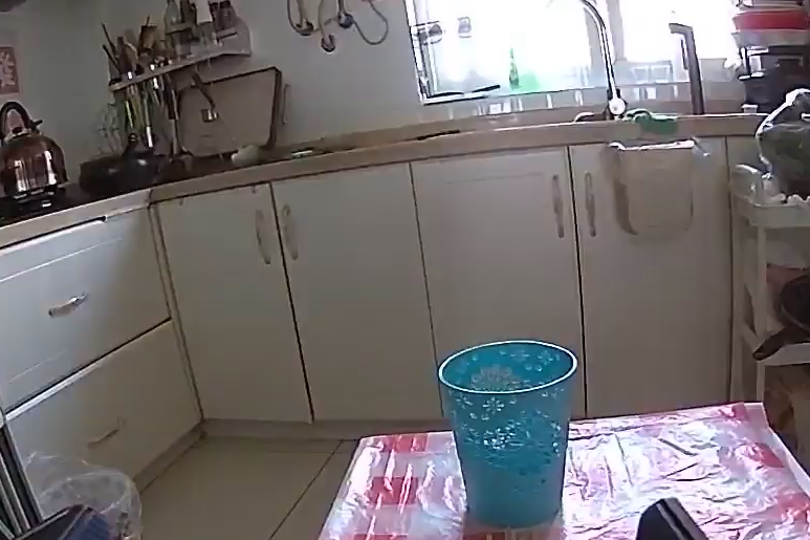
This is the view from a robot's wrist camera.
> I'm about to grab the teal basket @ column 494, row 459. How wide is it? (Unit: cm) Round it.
11 cm
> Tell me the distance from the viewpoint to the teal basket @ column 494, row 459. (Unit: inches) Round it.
23 in
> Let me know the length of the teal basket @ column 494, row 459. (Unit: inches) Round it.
8 in
